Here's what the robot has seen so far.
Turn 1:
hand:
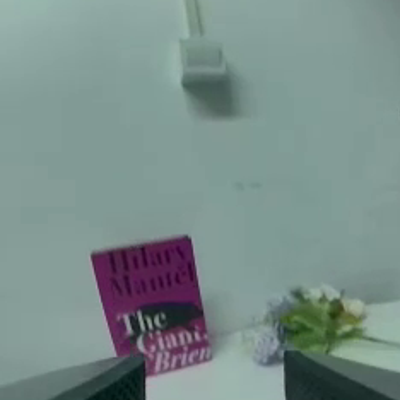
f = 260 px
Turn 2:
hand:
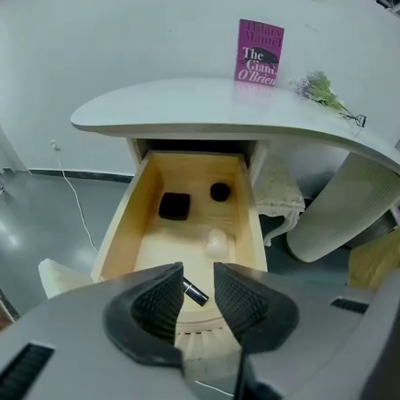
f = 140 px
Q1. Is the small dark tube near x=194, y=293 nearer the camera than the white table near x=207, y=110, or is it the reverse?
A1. The white table.

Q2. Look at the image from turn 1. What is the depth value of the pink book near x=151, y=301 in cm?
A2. About 40.3 cm.

